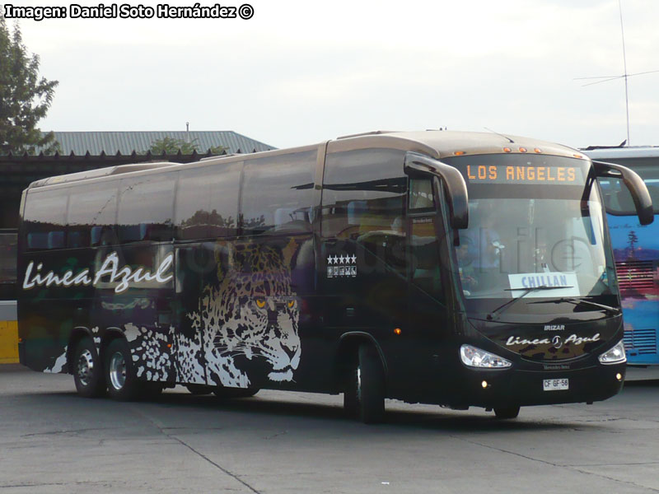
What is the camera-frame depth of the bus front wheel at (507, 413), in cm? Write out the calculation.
Edge pixels: (493, 412), (520, 409)
Actual size across the line of sight ≈ 32.1 cm
Size in pixels = √((520 - 493)² + (412 - 409)²) = 27 px
Focal length ≈ 1200 px
Distance = focal length × actual size / size in pixels = 1200 × 32.1 / 27 = 1426.7 cm
